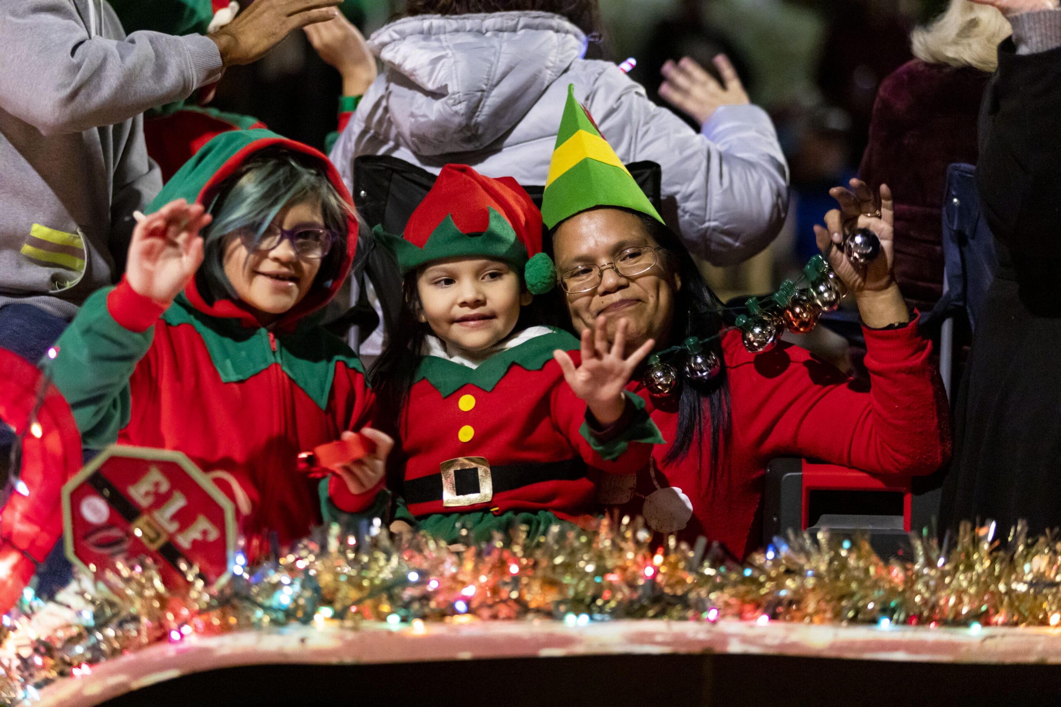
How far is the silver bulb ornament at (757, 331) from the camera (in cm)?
817.1
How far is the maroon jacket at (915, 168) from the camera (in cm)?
849.8
